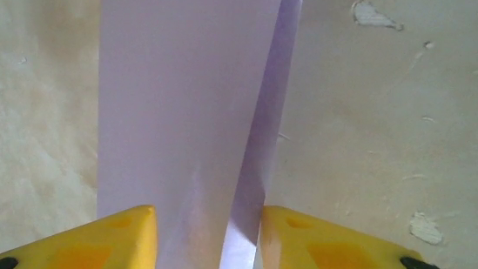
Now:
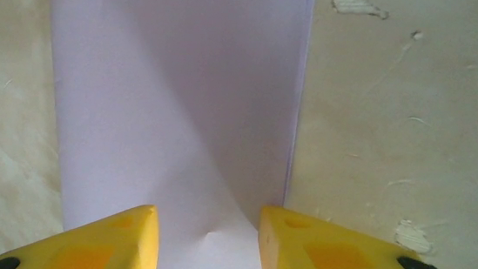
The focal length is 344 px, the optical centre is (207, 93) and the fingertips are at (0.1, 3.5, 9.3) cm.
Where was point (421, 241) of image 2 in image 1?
[434, 232]
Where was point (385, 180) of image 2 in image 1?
[400, 175]
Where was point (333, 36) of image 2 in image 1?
[355, 46]
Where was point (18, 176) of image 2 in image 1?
[56, 173]
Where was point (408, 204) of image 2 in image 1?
[421, 197]
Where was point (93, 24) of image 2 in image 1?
[136, 33]
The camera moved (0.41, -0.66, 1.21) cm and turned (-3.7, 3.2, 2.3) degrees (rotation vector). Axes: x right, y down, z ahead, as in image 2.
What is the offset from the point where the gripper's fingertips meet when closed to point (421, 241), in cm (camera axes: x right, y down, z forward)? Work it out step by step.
Match in image 1: (434, 232)
Lens distortion: small
With the camera's turn undone = (434, 232) rotated by (3.7, -3.2, -2.3) degrees = (407, 194)
Shift in y = 194 - 241 = -47 px
Pixels from centre = 194 - 93 = 101 px
Depth = (focal length × move down - pixels from centre × move ahead) / shift = (344 × (-0.66) - 101 × 1.21) / (-47) = (-227.04 - 122.21) / (-47) = -349.25 / (-47) = 7.4 cm
Right of the camera = (x - centre x) × depth / focal length = (421 - 207) × 7.4 / 344 = 4.6 cm
Down from the camera = (y - centre y) × depth / focal length = (241 - 93) × 7.4 / 344 = 3.2 cm
From the fingertips = (right, down, depth) - fingertips = (4.6, 3.2, 7.4) - (0.1, 3.5, 9.3) = (4.5, -0.3, -1.9) cm
Would closing now pinch that exact spot? maybe
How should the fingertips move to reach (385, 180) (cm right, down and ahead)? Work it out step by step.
Match in image 1: (400, 175)
Lens distortion: small
With the camera's turn undone = (400, 175) rotated by (3.7, -3.2, -2.3) degrees = (376, 143)
Shift in y = 143 - 180 = -37 px
Pixels from centre = 143 - 93 = 50 px
Depth = (focal length × move down - pixels from centre × move ahead) / shift = (344 × (-0.66) - 50 × 1.21) / (-37) = (-227.04 - 60.5) / (-37) = -287.54 / (-37) = 7.8 cm
Right of the camera = (x - centre x) × depth / focal length = (385 - 207) × 7.8 / 344 = 4.0 cm
Down from the camera = (y - centre y) × depth / focal length = (180 - 93) × 7.8 / 344 = 2.0 cm
From the fingertips = (right, down, depth) - fingertips = (4.0, 2.0, 7.8) - (0.1, 3.5, 9.3) = (3.9, -1.5, -1.5) cm
Would closing now pinch that exact spot? no
